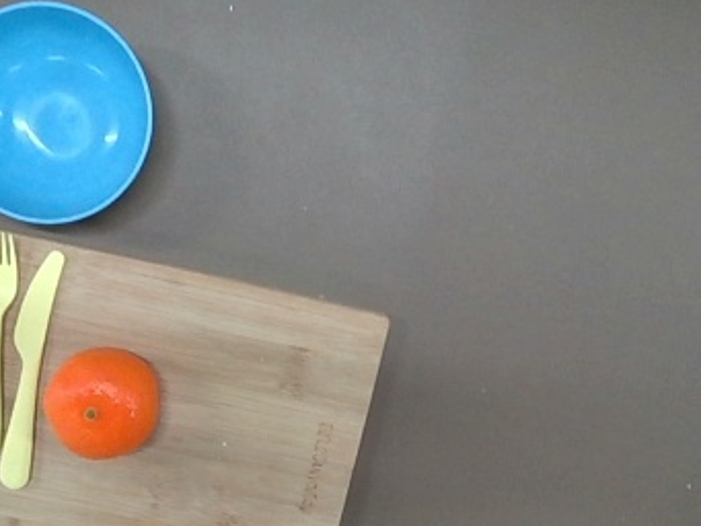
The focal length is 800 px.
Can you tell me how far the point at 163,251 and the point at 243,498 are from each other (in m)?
0.188

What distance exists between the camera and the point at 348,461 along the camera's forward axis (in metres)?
0.571

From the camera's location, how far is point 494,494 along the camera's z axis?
59.1 centimetres

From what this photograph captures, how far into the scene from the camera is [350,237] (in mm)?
565

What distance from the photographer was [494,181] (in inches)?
22.53

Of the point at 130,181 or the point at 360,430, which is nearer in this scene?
the point at 130,181

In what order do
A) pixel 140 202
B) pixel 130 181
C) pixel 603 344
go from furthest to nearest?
pixel 603 344, pixel 140 202, pixel 130 181

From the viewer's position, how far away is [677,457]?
0.604 m

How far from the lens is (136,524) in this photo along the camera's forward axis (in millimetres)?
558

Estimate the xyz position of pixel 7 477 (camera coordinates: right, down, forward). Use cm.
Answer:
(-24.7, 15.4, 54.0)

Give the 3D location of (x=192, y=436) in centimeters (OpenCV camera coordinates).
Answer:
(-11.4, 12.5, 55.8)

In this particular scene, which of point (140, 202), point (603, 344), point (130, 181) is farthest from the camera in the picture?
point (603, 344)

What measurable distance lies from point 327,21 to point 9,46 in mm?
209

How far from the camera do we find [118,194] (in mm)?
501

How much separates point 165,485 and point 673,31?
18.58 inches

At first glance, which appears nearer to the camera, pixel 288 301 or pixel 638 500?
pixel 288 301

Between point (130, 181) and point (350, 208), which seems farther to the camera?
point (350, 208)

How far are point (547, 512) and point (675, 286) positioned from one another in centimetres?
18.8

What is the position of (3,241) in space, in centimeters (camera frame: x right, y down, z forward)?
(-23.8, -1.5, 52.8)

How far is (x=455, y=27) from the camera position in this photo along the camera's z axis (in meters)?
0.561

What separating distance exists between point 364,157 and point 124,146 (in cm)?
16.3

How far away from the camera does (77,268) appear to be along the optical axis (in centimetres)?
54.1
